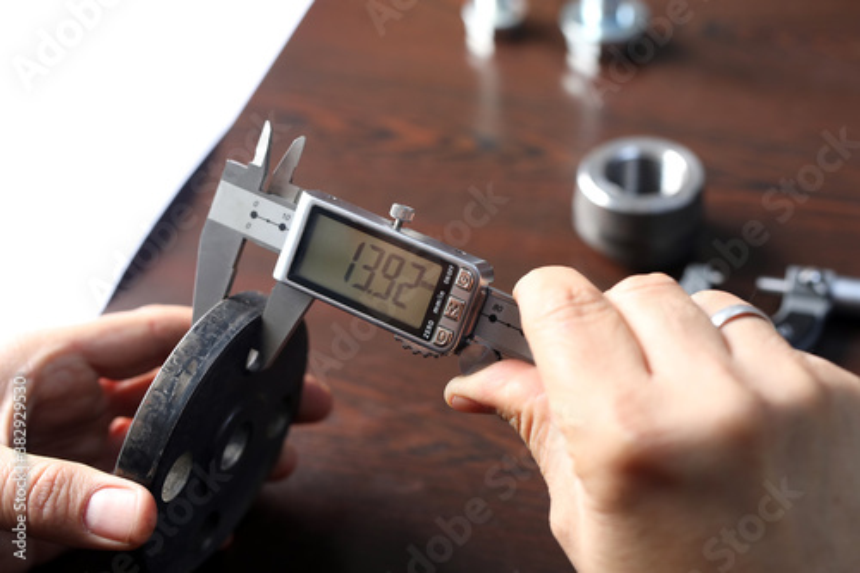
Confirm or deny: the metal bushing ring seen at (640, 202) is wider than 10 cm.
no
What is the depth value of the caliper lcd display seen at (368, 272)?
46.4 cm
how long the silver ring on finger seen at (737, 314) in real life
1.7 cm
closer one? the metal bushing ring seen at (640, 202) / the silver ring on finger seen at (737, 314)
the silver ring on finger
What length does the caliper lcd display seen at (368, 272) have?
4.7 cm
